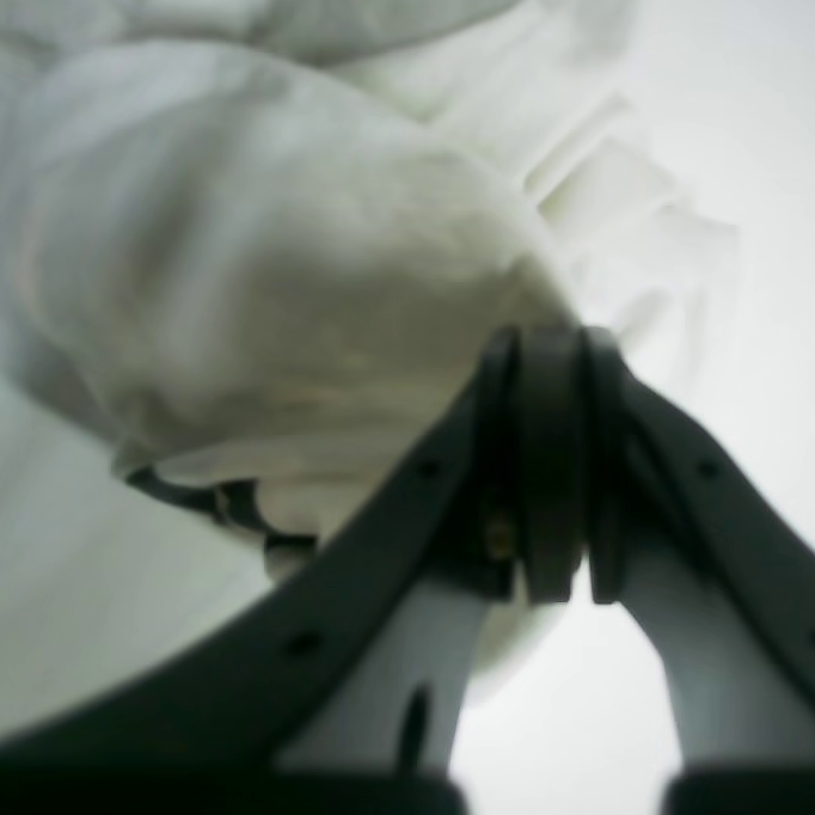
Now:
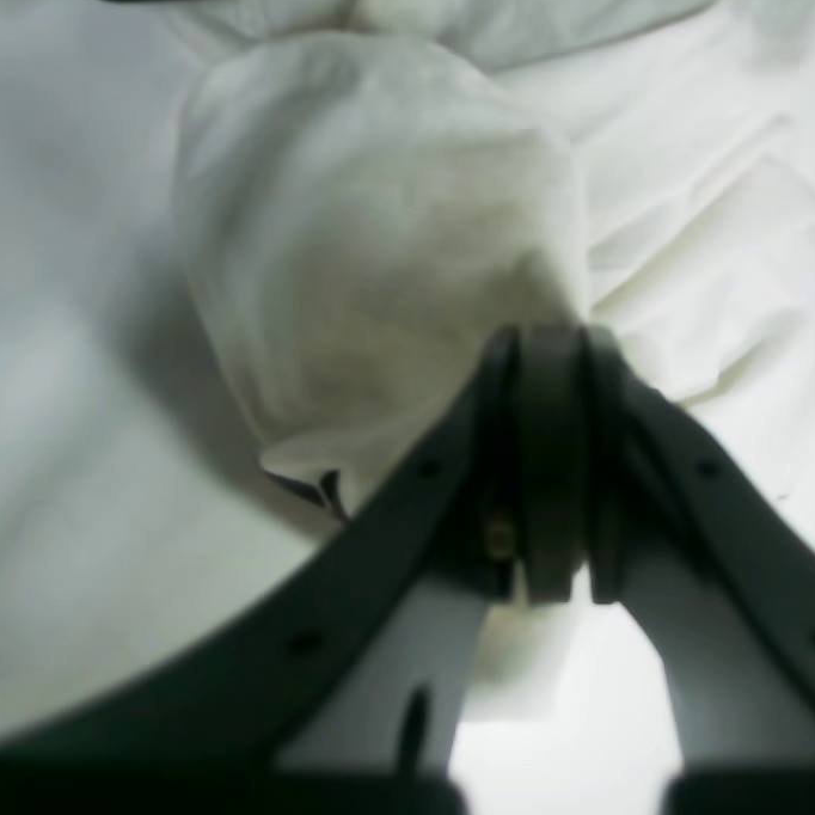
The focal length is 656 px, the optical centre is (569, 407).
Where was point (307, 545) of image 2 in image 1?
[184, 548]
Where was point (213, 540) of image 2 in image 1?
[83, 551]
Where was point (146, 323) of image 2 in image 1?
out of view
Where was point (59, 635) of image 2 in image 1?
out of view
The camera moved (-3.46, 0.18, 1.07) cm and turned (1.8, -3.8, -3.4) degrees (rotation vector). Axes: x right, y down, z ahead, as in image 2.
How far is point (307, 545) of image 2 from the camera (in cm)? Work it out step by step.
Same point in image 1: (184, 548)
Lens distortion: small
Corrected for the turn = (184, 548) rotated by (-1.8, 3.8, 3.4) degrees = (230, 543)
Shift in x = 230 − 307 = -77 px
Pixels from centre = 230 − 569 = -339 px
Depth = (focal length × move right − pixels from centre × move ahead) ÷ shift = (656 × (-3.46) − (-339) × 1.07) ÷ (-77) = (-2269.76 − (-362.73)) ÷ (-77) = -1907.03 ÷ (-77) = 24.8 cm
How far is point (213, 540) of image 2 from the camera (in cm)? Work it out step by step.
Same point in image 1: (83, 551)
Lens distortion: small
Corrected for the turn = (83, 551) rotated by (-1.8, 3.8, 3.4) degrees = (137, 539)
Shift in x = 137 − 213 = -76 px
Pixels from centre = 137 − 569 = -432 px
Depth = (focal length × move right − pixels from centre × move ahead) ÷ shift = (656 × (-3.46) − (-432) × 1.07) ÷ (-76) = (-2269.76 − (-462.24)) ÷ (-76) = -1807.52 ÷ (-76) = 23.8 cm
